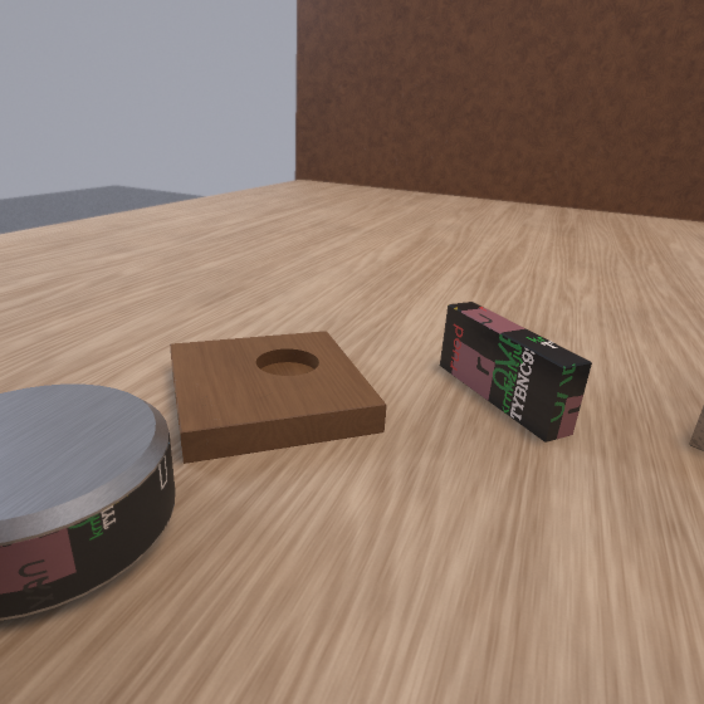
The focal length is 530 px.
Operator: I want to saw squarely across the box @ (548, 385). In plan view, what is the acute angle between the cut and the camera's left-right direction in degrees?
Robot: Roughly 27°
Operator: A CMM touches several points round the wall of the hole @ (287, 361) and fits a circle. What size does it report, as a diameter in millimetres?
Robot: Roughly 33 mm
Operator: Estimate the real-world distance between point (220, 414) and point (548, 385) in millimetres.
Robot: Roughly 148 mm
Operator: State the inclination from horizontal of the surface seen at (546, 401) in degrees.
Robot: Roughly 90°
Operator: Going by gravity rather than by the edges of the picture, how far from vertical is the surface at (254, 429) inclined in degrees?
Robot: Roughly 1°
